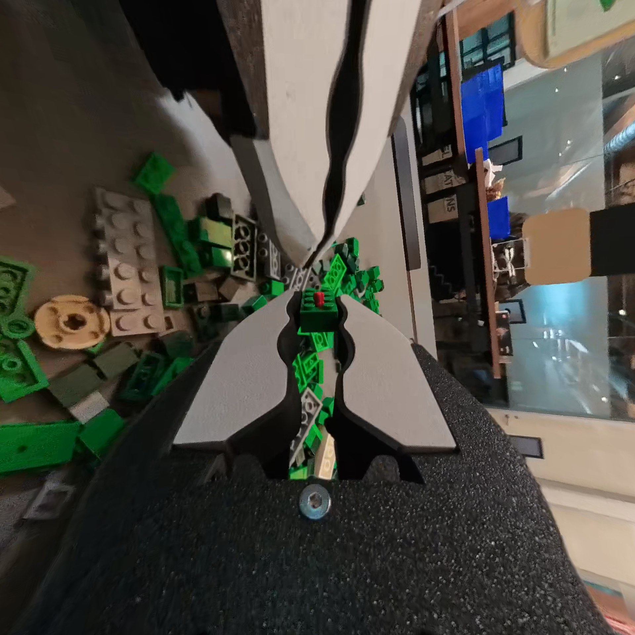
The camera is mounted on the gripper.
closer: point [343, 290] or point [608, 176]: point [343, 290]
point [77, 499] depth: 8 cm
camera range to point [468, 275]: 146 cm
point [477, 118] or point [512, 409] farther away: point [512, 409]
